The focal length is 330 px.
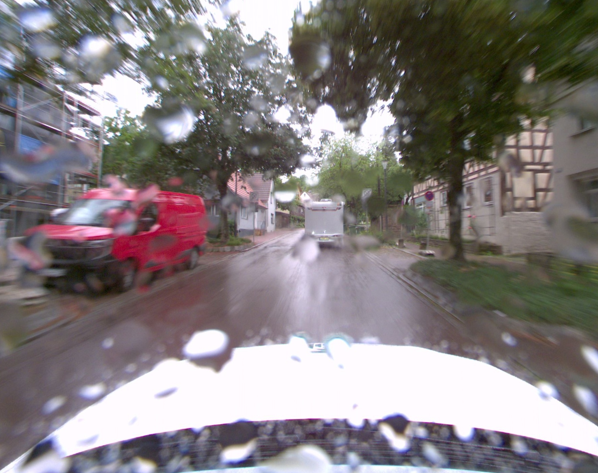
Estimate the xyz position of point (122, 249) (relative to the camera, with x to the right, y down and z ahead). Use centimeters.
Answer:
(-385, 26, 745)

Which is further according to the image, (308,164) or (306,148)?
(308,164)

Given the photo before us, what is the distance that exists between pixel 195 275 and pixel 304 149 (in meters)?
7.05

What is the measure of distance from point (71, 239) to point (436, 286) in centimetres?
749

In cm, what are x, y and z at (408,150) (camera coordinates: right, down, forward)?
(390, -302, 1131)

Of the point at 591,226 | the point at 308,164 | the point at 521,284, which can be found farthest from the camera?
the point at 308,164

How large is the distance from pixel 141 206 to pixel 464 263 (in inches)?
324

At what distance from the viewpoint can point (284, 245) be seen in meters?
19.7

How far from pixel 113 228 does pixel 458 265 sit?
8059mm

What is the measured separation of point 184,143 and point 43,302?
1081cm

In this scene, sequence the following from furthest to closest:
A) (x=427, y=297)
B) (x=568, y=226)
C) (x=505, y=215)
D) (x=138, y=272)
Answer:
(x=505, y=215), (x=568, y=226), (x=138, y=272), (x=427, y=297)

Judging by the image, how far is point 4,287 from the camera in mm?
5602

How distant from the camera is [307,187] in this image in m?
30.5

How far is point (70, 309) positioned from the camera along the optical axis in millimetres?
5964

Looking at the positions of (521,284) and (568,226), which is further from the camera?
(568,226)

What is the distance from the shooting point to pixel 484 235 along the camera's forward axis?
14441mm

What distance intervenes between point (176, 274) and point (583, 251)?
11.7m

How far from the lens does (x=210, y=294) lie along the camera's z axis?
22.6 ft

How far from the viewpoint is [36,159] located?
5.89 meters

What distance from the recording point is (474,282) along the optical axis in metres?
5.72

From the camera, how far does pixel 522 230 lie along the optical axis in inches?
521

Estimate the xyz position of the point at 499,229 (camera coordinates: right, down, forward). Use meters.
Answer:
(8.52, -0.30, 13.44)

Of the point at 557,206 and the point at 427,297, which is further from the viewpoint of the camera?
the point at 557,206
